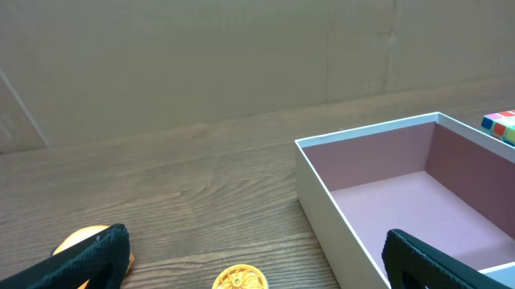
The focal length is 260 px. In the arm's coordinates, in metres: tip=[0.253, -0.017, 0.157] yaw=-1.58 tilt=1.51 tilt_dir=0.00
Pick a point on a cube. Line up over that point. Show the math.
Cube: pixel (502, 125)
Going straight down, the gripper lands: below the image
Error right in the image ≈ 0.319 m
Error up in the image ≈ 0.254 m
Image right, in the arm's axes = (cos(yaw), sin(yaw)) = (cos(-1.58), sin(-1.58)) = (-0.009, -1.000)
Image up, in the arm's axes = (-sin(yaw), cos(yaw)) = (1.000, -0.009)
Move = error right × image right + error up × image up = 0.319 × (-0.009, -1.000) + 0.254 × (1.000, -0.009) = (0.251, -0.321) m
New position = tip + move = (0.253, -0.017) + (0.251, -0.321) = (0.504, -0.338) m
Length of the move = √(0.251² + (-0.321)²) = 0.407 m
Lined up already (within 0.02 m)? 0.407 ≥ 0.02, so no
